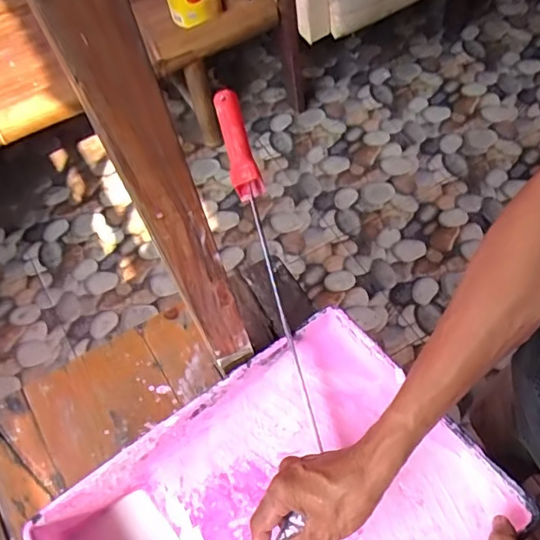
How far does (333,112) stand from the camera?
1975 mm

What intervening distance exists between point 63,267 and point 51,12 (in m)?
1.548

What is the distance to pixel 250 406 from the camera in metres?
0.531

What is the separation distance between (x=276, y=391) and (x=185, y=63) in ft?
4.607

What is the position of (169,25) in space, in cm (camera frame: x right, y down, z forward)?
(-30.5, -75.1, 188.5)

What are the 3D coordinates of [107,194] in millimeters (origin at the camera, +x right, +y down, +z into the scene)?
(-514, -224, 1847)

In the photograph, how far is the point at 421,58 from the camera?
6.964 ft

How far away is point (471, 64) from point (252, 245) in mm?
1112

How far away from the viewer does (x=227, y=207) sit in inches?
69.20

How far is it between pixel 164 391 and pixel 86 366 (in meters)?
0.103

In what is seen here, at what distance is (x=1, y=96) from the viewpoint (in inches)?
65.62

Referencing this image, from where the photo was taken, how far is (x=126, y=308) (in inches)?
61.10

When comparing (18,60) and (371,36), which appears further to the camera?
(371,36)

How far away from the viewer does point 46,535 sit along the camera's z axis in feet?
1.502

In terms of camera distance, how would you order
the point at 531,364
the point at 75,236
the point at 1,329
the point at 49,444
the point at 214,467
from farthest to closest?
the point at 75,236 → the point at 1,329 → the point at 49,444 → the point at 214,467 → the point at 531,364

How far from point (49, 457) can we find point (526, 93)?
1.962 meters

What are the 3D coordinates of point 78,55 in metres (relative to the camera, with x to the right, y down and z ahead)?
(-0.083, -0.091, 0.264)

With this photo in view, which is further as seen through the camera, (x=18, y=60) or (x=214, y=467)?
(x=18, y=60)

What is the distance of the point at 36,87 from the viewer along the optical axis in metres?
1.654

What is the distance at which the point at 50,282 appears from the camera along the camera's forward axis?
166.0cm

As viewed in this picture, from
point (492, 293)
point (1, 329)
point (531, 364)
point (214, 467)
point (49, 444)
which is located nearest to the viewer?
point (492, 293)

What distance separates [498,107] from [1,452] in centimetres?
186.0

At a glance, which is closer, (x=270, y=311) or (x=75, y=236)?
(x=270, y=311)
